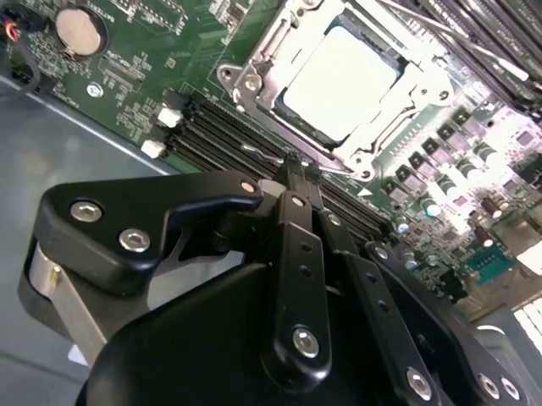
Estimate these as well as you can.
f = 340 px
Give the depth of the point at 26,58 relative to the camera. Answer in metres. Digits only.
0.150
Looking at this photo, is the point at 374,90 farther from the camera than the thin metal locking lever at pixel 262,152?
no
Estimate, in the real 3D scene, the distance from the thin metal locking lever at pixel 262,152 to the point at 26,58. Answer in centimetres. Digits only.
11.8
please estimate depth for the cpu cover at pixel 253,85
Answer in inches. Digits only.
6.5
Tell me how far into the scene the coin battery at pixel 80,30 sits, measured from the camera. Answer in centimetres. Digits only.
15.3
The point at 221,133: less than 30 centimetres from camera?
yes
